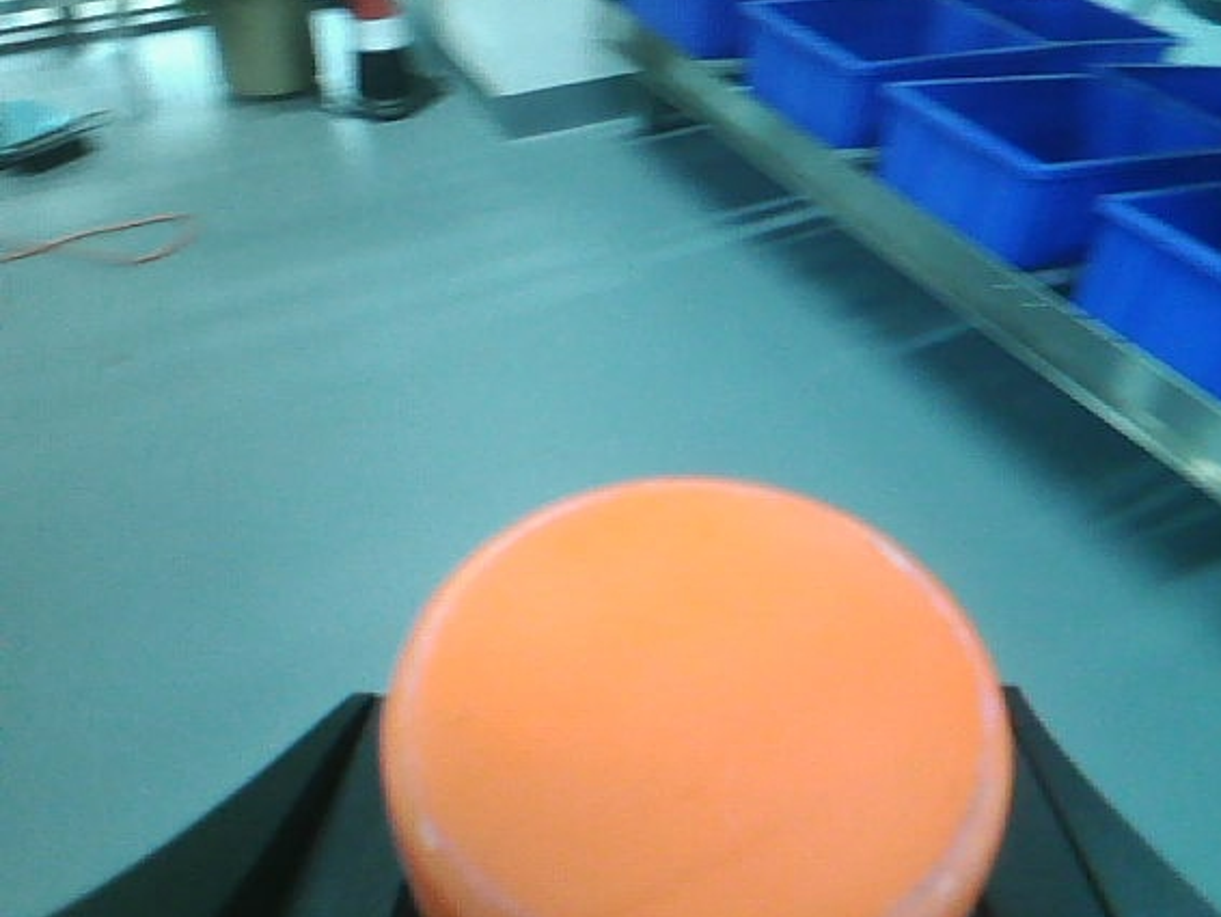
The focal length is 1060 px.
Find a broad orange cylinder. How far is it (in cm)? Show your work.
Pixel: (695, 721)
Edges: (380, 749), (1012, 749)
Span in the image = 1012 - 380 = 632 px
Physical span ≈ 5.5 cm
Distance from the camera = focal length · physical span / span in the image = 1060 · 5.5 / 632 = 9.2 cm
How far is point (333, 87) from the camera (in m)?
2.696
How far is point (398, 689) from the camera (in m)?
0.097
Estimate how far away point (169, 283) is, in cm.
213.3
